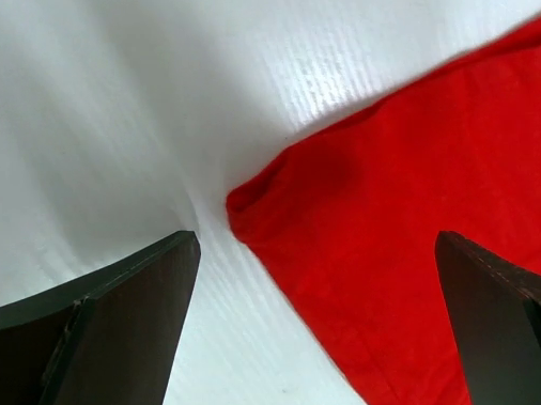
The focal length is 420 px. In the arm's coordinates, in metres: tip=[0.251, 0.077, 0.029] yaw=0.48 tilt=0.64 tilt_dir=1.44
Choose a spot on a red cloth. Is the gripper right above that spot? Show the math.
Red cloth: at (528, 148)
Where the gripper would land: (294, 215)
Offset right in the image ≈ 0.121 m
Offset up in the image ≈ 0.015 m
Image right, in the arm's axes = (cos(yaw), sin(yaw)) = (cos(0.48), sin(0.48)) = (0.887, 0.462)
Image up, in the arm's axes = (-sin(yaw), cos(yaw)) = (-0.462, 0.887)
Move = offset right × image right + offset up × image up = 0.121 × (0.887, 0.462) + 0.015 × (-0.462, 0.887) = (0.100, 0.069) m
New position = tip + move = (0.251, 0.077) + (0.100, 0.069) = (0.351, 0.146) m
Distance to move = √(0.100² + 0.069²) = 0.121 m
Lined up (within 0.02 m)? 0.121 ≥ 0.02, so no
